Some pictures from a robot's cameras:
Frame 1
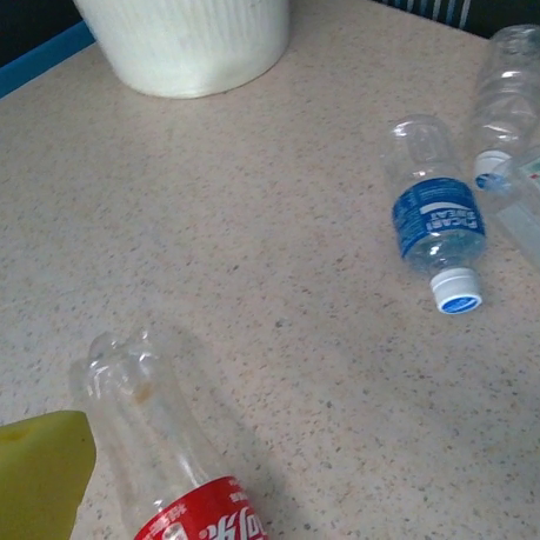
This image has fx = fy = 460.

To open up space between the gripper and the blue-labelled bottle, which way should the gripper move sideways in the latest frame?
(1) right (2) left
2
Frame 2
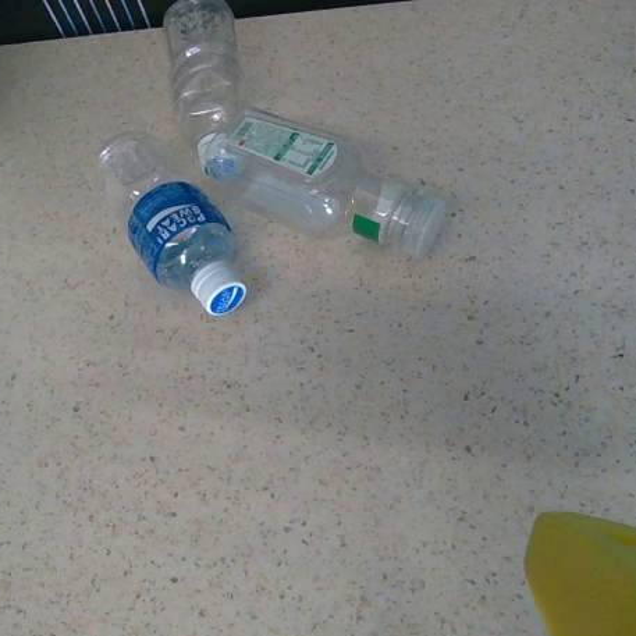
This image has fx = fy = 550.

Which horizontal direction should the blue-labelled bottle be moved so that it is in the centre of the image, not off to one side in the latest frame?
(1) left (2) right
2
